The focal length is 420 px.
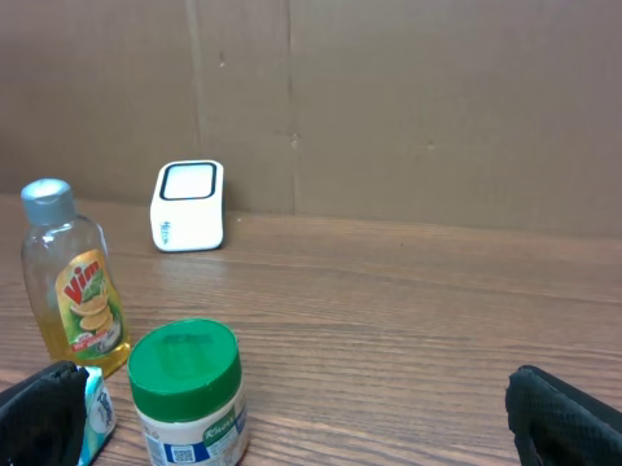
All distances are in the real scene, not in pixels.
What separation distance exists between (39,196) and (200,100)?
0.376 meters

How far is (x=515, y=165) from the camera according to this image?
55.5 cm

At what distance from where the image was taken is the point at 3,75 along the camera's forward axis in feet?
2.236

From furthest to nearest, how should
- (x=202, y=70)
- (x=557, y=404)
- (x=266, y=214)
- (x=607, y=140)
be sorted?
(x=266, y=214) → (x=202, y=70) → (x=607, y=140) → (x=557, y=404)

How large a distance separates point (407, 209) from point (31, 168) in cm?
66.6

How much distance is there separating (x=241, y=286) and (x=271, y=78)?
296mm

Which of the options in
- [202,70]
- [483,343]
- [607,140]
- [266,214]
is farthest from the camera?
[266,214]

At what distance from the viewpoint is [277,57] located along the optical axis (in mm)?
566

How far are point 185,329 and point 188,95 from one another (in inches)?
17.65

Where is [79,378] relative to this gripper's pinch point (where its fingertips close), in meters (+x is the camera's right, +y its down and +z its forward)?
(-0.052, -0.001, 0.000)

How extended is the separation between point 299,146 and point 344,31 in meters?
0.164

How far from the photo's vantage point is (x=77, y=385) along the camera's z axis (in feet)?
0.300

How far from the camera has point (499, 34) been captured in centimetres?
49.6

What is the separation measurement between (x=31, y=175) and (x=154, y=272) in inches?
17.31

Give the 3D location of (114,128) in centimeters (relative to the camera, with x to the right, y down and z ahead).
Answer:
(-31.7, -16.9, 67.3)

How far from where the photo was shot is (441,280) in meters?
0.478

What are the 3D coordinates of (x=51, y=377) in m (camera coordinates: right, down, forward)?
(-0.052, 0.029, 0.083)

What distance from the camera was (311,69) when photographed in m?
0.563

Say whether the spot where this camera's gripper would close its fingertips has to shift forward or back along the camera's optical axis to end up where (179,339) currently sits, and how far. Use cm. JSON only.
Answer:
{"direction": "forward", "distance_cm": 16.9}

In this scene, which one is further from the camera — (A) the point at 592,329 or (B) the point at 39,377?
(A) the point at 592,329

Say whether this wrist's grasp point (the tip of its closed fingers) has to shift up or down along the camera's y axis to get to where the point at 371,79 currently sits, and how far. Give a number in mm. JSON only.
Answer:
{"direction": "up", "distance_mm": 236}

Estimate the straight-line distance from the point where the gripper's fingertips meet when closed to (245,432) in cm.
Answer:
20.9

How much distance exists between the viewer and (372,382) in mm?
341

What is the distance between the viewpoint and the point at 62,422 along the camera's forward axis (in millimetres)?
86

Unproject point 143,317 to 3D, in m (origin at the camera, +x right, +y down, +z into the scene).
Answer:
(-0.169, 0.086, 0.422)

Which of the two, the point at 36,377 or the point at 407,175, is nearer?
the point at 36,377

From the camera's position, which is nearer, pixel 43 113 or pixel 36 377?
pixel 36 377
